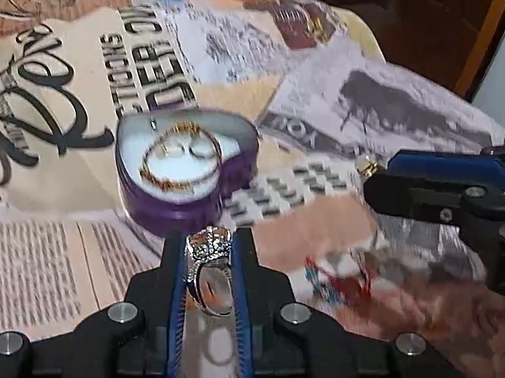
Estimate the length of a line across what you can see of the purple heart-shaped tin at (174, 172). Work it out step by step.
Real size ≈ 9.4 cm
Edges: (118, 178), (255, 165)
Apparent size = sqrt((255 - 118)^2 + (178 - 165)^2) = 138 px
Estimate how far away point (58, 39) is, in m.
0.365
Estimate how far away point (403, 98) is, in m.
0.347
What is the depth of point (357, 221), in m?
0.231
